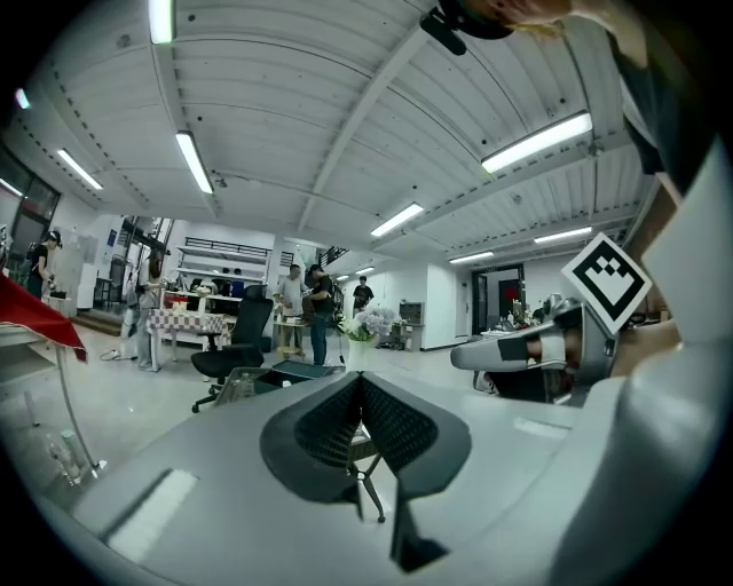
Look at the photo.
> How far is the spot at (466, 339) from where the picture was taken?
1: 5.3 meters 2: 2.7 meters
1
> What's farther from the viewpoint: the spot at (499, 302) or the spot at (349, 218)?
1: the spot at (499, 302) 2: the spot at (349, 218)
1
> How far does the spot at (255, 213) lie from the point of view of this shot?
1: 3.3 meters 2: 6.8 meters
1
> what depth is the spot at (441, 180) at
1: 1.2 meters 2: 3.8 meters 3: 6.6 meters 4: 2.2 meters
4
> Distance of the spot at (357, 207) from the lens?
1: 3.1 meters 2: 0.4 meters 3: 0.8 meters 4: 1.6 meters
1
